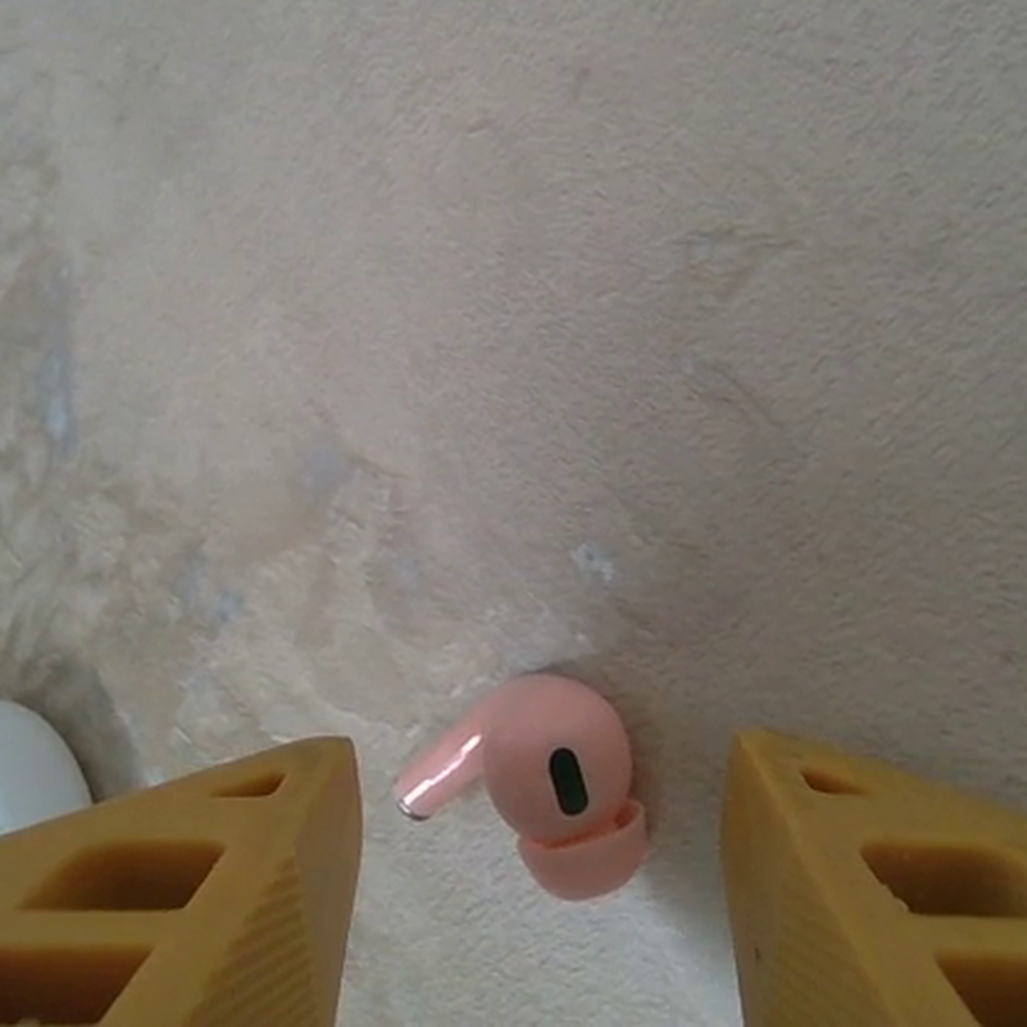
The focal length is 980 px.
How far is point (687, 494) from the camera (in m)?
0.101
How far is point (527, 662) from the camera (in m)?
0.112
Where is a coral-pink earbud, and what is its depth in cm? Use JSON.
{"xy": [546, 741], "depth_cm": 9.4}
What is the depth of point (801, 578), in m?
0.095
